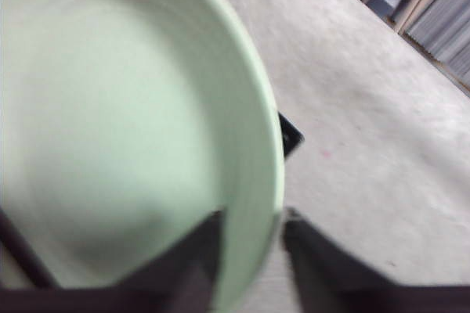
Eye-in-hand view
Q1. The green plate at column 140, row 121 is on the left or the right of the end effector? Reply in plain English.
A1. Aligning the TCP with the green plate requires a shift to the left.

Q2. Determine the axial distance between the fingertips and the green plate. [centimetres] Roughly is fine. Reply in plain English.
A2. The forward distance from the fingertips along the gripper's axis to the green plate is 8 cm.

